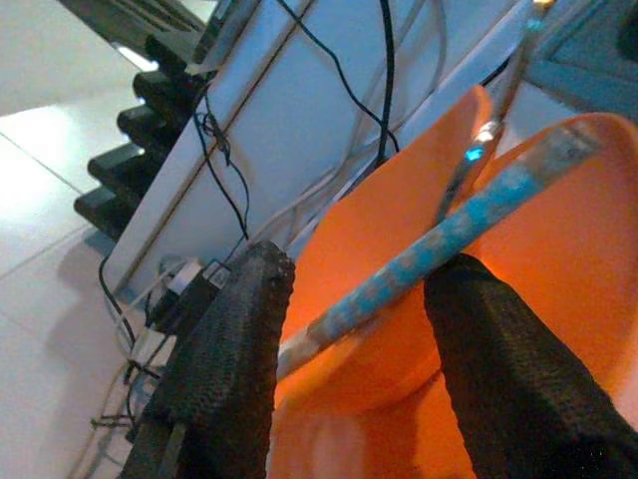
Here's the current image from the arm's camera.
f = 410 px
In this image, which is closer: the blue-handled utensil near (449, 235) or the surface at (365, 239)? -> The blue-handled utensil near (449, 235)
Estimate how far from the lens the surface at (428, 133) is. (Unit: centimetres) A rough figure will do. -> Approximately 23 cm
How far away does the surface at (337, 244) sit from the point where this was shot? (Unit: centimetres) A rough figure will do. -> Approximately 28 cm
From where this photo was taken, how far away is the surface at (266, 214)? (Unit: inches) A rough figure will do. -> Approximately 22 in
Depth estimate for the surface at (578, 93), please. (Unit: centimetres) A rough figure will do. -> Approximately 25 cm
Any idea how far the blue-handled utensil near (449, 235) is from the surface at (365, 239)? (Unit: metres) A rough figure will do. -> Approximately 0.18 m
